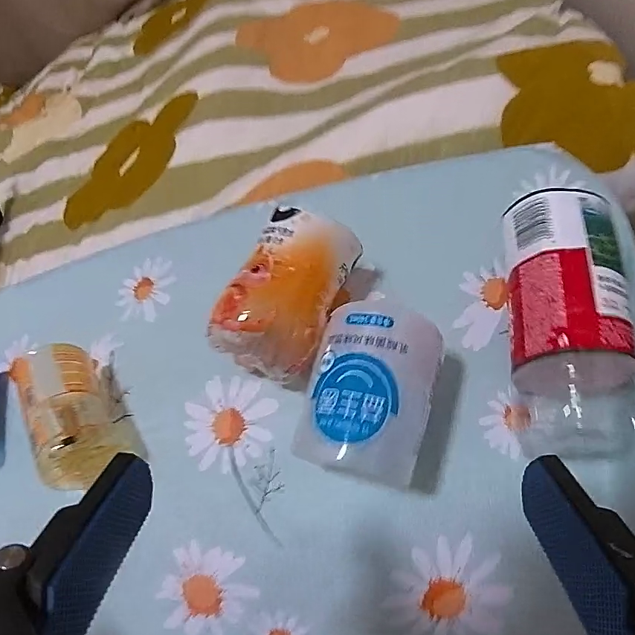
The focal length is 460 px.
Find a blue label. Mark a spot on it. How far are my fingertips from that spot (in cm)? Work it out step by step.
Where the fingertips would meet: pixel (337, 457), depth ≈ 12.9 cm
Blue label: pixel (355, 397), depth ≈ 18.8 cm
Ahead = object depth - fingertip depth = 18.8 - 12.9 = 5.9 cm
Right of the fingertips ≈ 0.8 cm
Down from the fingertips ≈ -0.9 cm
Distance = √(ahead² + right² + down²) = √(5.9² + 0.8² + (-0.9)²) = 6.0 cm
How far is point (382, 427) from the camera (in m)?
0.18
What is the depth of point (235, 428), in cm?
26.3
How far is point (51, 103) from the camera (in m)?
0.89
